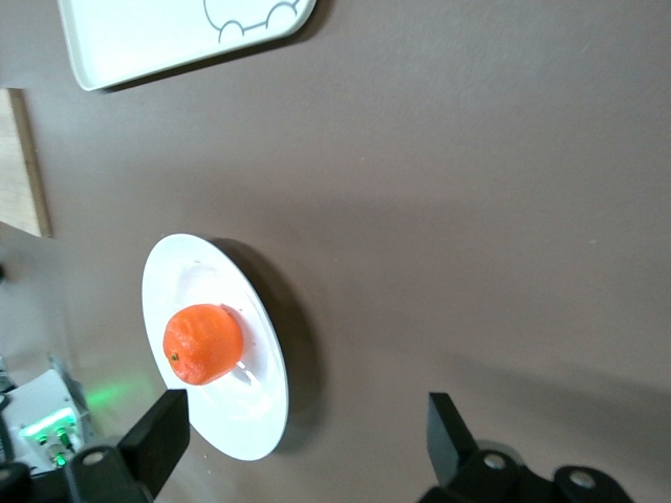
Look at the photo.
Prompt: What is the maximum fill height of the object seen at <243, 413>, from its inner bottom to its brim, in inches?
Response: 1

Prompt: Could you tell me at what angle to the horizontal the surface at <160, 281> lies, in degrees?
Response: 22

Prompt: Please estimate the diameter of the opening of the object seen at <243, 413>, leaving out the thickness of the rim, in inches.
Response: 8

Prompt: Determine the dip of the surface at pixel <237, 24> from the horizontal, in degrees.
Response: 3

